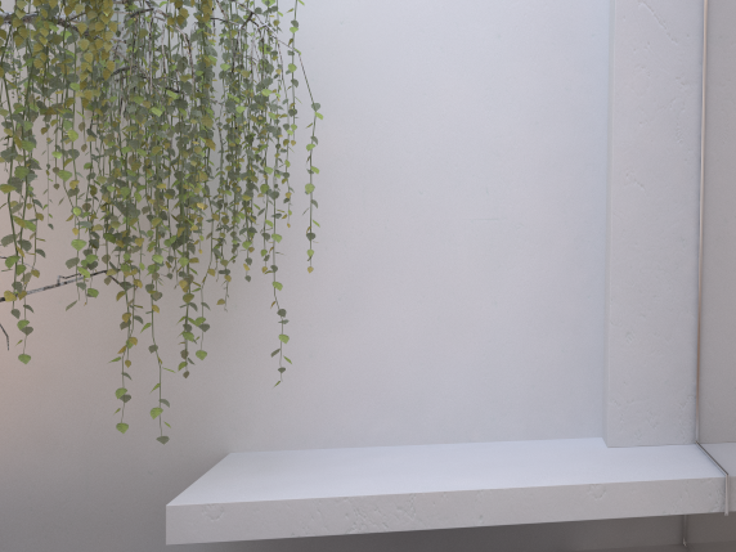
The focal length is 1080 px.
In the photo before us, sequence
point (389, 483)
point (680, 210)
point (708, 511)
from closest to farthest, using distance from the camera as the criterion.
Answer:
point (708, 511) → point (389, 483) → point (680, 210)

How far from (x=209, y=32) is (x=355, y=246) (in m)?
0.76

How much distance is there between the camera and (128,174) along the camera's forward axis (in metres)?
3.24

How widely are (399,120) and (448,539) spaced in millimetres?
1388

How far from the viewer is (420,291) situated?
12.2 feet

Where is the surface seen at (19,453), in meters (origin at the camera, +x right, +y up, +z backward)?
(-0.97, -0.54, -3.85)

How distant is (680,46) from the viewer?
11.2 ft

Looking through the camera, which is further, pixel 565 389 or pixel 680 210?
pixel 565 389

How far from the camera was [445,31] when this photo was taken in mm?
3668

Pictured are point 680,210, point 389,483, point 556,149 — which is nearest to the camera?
point 389,483

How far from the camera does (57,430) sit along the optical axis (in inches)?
151

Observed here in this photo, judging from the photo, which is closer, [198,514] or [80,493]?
[198,514]

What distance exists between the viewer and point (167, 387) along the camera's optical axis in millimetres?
3796

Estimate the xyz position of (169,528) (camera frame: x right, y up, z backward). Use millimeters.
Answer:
(-460, -642, -3108)

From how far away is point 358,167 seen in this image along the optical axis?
3713 mm

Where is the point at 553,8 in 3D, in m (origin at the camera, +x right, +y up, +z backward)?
(0.57, 0.89, -3.63)

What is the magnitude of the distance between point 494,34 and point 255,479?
155 cm

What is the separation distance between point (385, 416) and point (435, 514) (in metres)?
0.73

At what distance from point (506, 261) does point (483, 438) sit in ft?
1.94

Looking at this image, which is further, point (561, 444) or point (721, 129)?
point (561, 444)

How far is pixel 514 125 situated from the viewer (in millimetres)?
3654

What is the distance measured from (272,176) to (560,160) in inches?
35.2

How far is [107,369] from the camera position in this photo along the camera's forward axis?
3.81 metres
